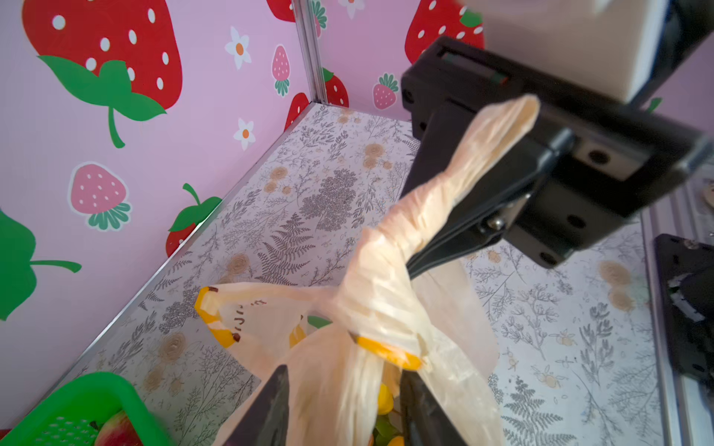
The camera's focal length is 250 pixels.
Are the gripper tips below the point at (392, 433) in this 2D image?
No

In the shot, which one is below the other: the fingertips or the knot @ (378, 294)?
The fingertips

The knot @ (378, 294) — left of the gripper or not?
No

